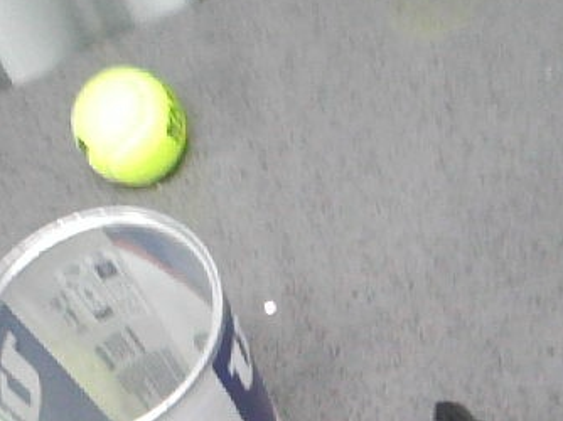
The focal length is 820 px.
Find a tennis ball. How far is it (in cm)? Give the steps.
Location: (127, 120)
Edge pixels: (86, 83), (171, 167)
Apparent size = sqrt((171 - 86)^2 + (167 - 83)^2) = 120 px
Real size ≈ 7.0 cm
Distance from the camera = focal length * real size / apparent size = 820 * 7.0 / 120 = 47.8 cm
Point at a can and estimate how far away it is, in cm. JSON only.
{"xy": [105, 330], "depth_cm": 28.9}
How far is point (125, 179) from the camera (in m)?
0.504
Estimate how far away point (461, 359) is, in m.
0.429
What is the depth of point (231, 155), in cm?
52.7
